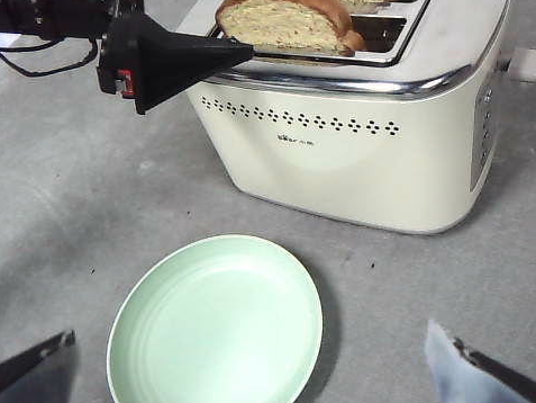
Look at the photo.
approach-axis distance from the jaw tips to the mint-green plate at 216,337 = 0.284 metres
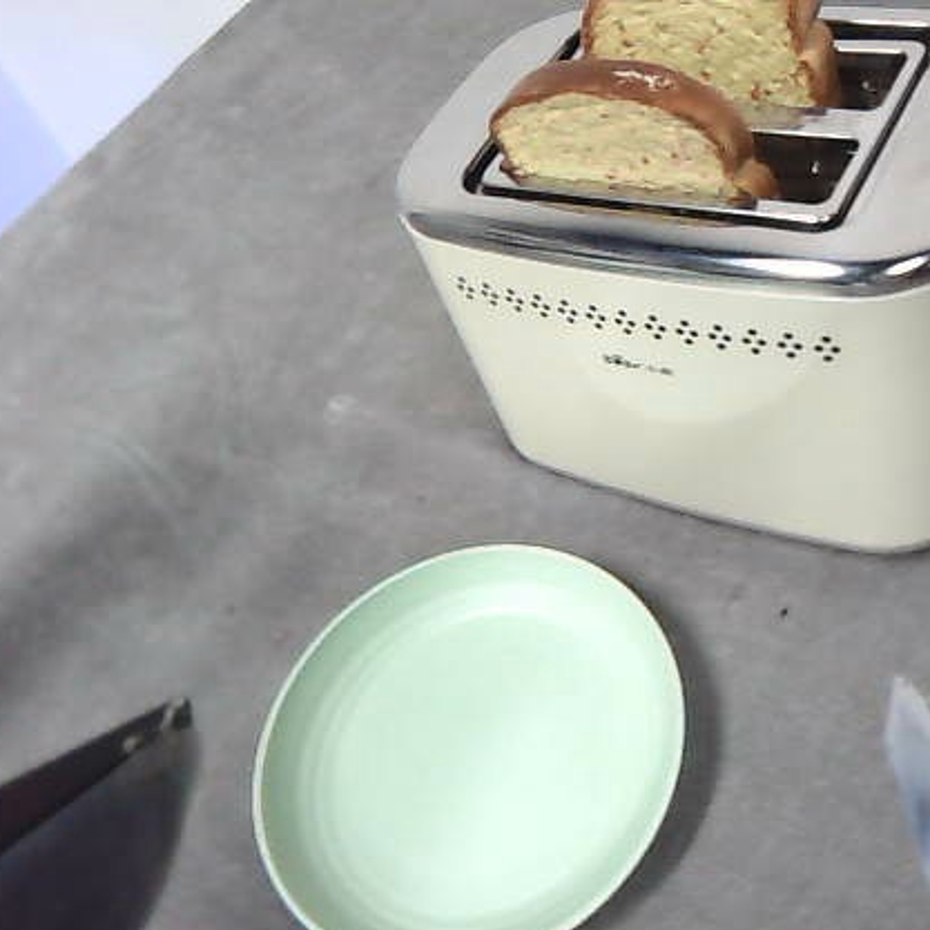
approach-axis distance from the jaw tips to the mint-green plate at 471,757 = 0.276 metres
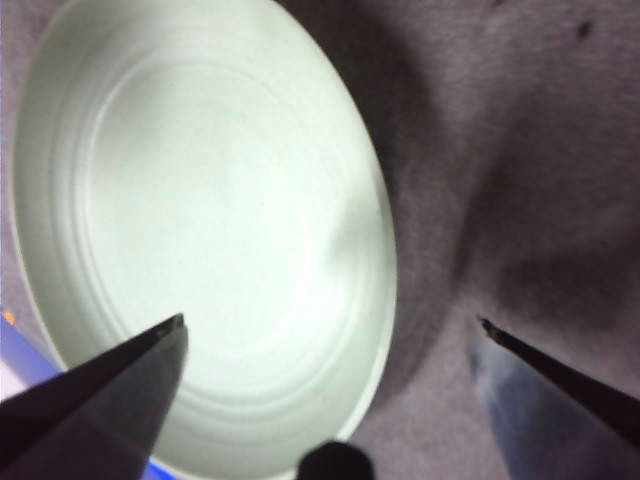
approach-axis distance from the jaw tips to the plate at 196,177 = 0.070 metres
